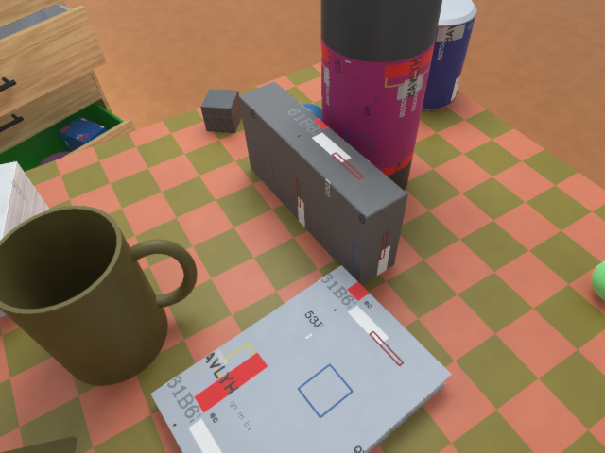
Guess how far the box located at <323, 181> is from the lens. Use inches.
13.8 inches
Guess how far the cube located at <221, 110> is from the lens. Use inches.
19.9 inches
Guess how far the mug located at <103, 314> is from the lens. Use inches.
11.3 inches
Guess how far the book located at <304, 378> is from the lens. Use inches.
12.8 inches
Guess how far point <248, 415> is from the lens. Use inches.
12.2 inches
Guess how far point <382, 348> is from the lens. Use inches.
13.2 inches
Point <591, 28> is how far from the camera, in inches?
82.4 inches
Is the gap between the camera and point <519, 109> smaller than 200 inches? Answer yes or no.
yes
